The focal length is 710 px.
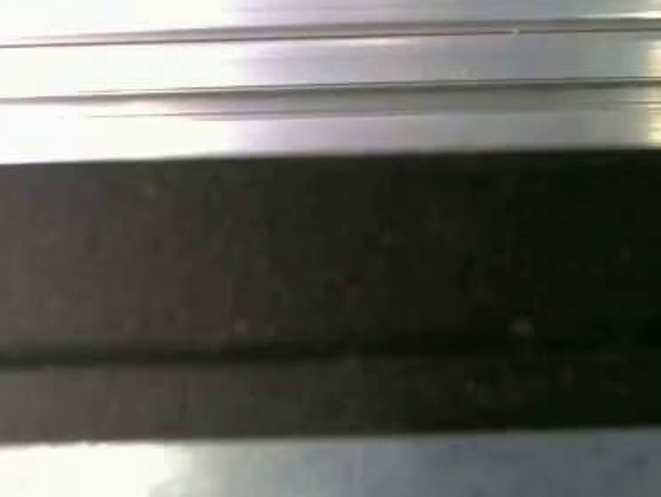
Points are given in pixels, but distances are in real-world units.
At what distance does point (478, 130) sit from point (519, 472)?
95mm

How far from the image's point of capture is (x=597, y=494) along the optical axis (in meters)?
0.17

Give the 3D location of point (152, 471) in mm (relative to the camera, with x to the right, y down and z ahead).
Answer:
(-44, 56, 188)

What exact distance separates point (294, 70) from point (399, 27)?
34 millimetres

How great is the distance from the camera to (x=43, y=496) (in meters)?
0.19

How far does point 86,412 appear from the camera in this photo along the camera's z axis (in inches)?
7.53

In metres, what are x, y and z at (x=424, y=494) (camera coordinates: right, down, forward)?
(0.023, 0.060, 0.176)

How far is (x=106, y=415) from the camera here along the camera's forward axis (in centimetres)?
19.0

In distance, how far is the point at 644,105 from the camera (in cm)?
19.8

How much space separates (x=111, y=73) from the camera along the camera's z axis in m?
0.22

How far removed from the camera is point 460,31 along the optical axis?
0.669ft

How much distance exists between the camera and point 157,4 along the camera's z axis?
0.697 ft

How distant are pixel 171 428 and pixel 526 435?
89 mm

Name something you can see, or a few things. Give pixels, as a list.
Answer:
- dark band [421,282]

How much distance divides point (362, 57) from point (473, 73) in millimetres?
33

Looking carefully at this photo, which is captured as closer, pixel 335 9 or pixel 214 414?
pixel 214 414

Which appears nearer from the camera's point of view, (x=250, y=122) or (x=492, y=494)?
(x=492, y=494)
